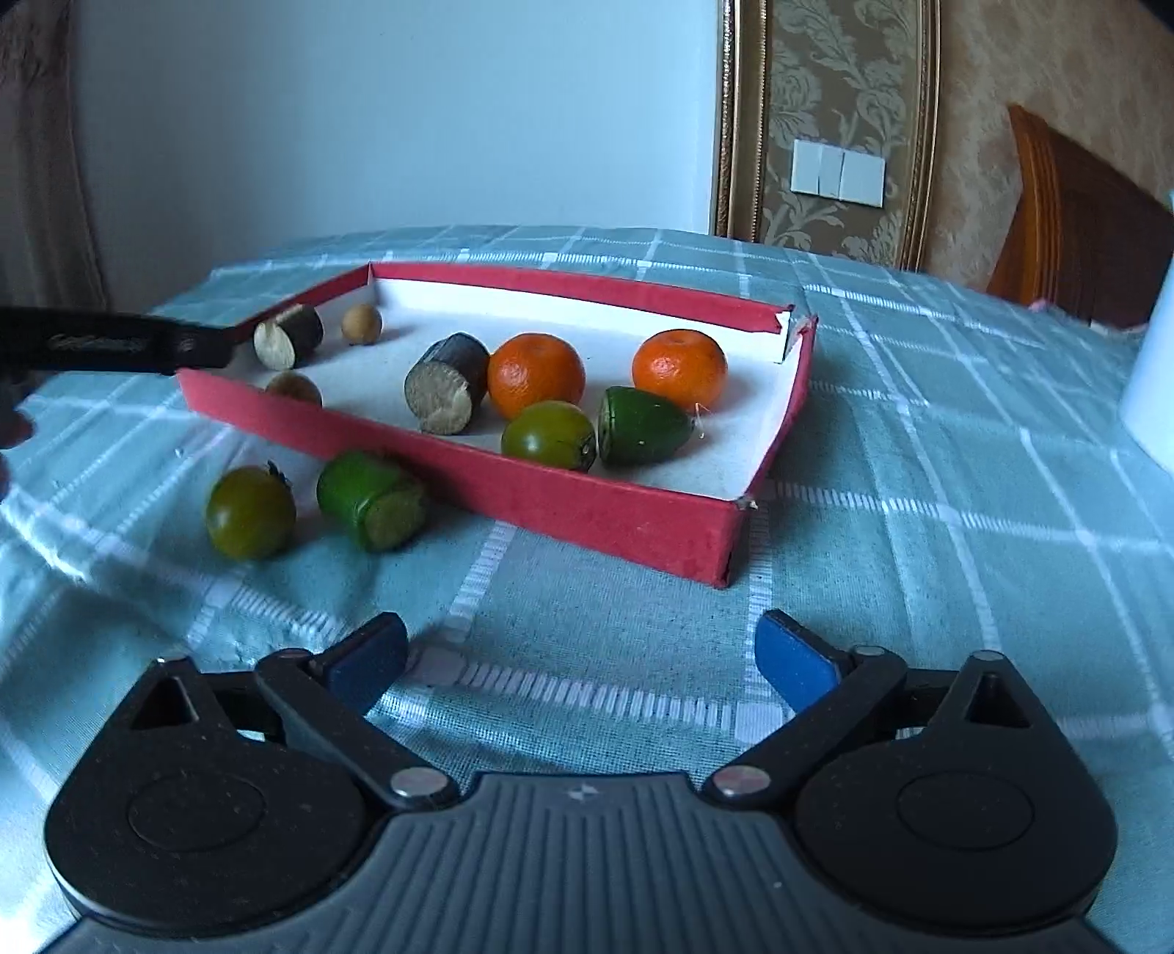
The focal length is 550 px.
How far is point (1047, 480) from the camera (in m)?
0.223
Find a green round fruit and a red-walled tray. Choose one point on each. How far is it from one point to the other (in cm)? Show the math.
Green round fruit: pixel (549, 435), depth ~ 19.5 cm
Red-walled tray: pixel (617, 507), depth ~ 16.6 cm
Difference across the image ~ 3.3 cm
Depth difference = 19.5 - 16.6 = 2.9 cm
Distance = sqrt(difference across the image**2 + depth difference**2) = sqrt(3.3**2 + 2.9**2) = 4.4 cm
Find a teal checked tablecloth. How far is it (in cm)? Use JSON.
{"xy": [918, 514], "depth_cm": 20.2}
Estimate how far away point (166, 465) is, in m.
0.232
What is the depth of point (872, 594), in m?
0.169
